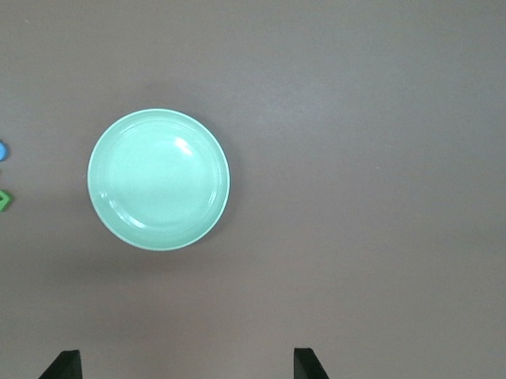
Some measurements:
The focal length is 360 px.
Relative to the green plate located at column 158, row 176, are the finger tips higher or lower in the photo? Lower
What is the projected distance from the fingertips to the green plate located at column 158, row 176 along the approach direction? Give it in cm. Roughly 37 centimeters
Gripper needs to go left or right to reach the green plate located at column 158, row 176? Left
